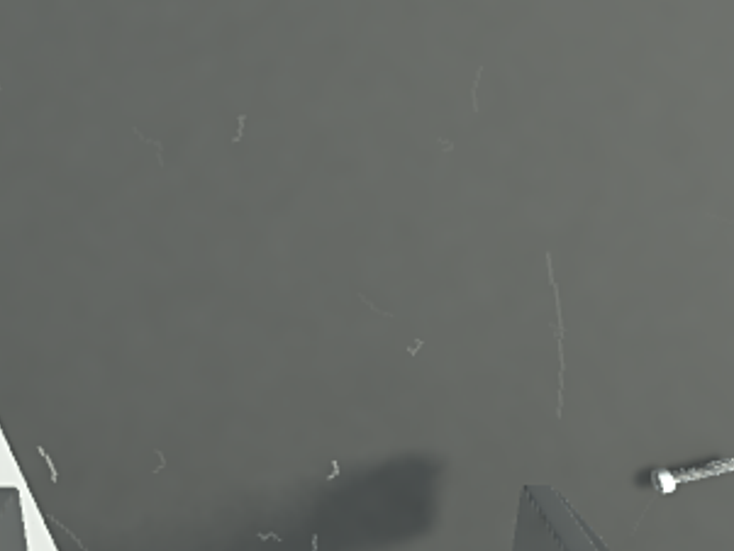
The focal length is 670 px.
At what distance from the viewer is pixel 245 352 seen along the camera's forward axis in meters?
0.147

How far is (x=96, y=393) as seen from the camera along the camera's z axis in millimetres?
143

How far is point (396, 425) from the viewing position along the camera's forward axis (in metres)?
0.158

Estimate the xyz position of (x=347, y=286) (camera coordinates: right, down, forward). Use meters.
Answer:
(-0.005, 0.002, 0.147)

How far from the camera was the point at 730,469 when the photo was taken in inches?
6.70

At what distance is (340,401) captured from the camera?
0.504 feet

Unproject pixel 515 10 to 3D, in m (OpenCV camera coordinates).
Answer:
(0.027, -0.050, 0.139)

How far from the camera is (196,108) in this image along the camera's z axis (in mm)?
132

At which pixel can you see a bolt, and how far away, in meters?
(688, 474), 0.169 meters

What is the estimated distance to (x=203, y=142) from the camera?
134 millimetres

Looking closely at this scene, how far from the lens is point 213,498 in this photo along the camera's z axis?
0.155 metres
